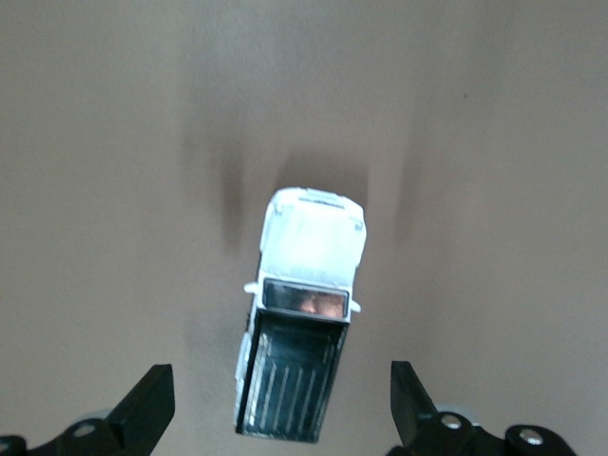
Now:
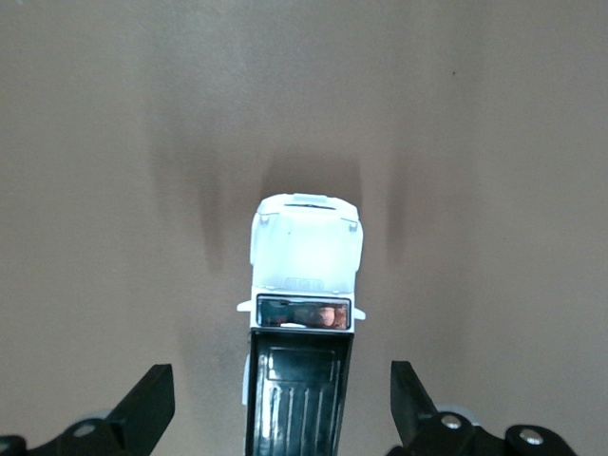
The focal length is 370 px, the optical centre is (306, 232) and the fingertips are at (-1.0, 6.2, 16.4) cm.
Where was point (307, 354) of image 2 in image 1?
[305, 337]
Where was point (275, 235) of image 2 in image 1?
[286, 225]
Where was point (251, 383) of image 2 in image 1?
[250, 357]
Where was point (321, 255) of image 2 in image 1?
[327, 248]
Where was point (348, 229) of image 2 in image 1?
[353, 227]
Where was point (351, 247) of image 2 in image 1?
[355, 244]
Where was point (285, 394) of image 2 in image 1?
[280, 372]
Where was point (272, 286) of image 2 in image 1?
[278, 272]
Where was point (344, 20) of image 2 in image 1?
[372, 34]
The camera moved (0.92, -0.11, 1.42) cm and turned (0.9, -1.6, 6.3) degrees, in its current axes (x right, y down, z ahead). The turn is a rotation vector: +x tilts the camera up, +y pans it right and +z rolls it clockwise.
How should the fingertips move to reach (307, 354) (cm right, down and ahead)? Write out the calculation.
In image 1: (305, 337)
Lens distortion: small
Without the rotation = (305, 337) rotated by (-0.9, 1.6, -6.3) degrees = (327, 342)
Disparity in x = 327 - 307 = 20 px
Pixels from centre = 327 - 306 = 21 px
Depth = (focal length * move right - pixels from centre * move ahead) / disparity = (370 * 0.92 - 21 * 1.42) / 20 = (340.4 - 29.82) / 20 = 310.58 / 20 = 15.5 cm
Right of the camera = (x - centre x) * depth / focal length = (307 - 306) * 15.5 / 370 = 0.0 cm
Down from the camera = (y - centre y) * depth / focal length = (354 - 232) * 15.5 / 370 = 5.1 cm
Offset = (right, down, depth) - fingertips = (0.0, 5.1, 15.5) - (-1.0, 6.2, 16.4) = (1.0, -1.1, -0.9) cm
If I closed now, would that point be between the fingertips? maybe
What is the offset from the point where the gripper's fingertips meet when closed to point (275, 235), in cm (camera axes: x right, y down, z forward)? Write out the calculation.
In image 1: (286, 225)
Lens distortion: small
Without the rotation = (286, 225) rotated by (-0.9, 1.6, -6.3) degrees = (296, 232)
Disparity in x = 296 - 275 = 21 px
Pixels from centre = 296 - 306 = -10 px
Depth = (focal length * move right - pixels from centre * move ahead) / disparity = (370 * 0.92 - (-10) * 1.42) / 21 = (340.4 - (-14.2)) / 21 = 354.6 / 21 = 16.9 cm
Right of the camera = (x - centre x) * depth / focal length = (275 - 306) * 16.9 / 370 = -1.4 cm
Down from the camera = (y - centre y) * depth / focal length = (235 - 232) * 16.9 / 370 = 0.1 cm
Offset = (right, down, depth) - fingertips = (-1.4, 0.1, 16.9) - (-1.0, 6.2, 16.4) = (-0.4, -6.1, 0.5) cm
If I closed now, would that point be between the fingertips? no
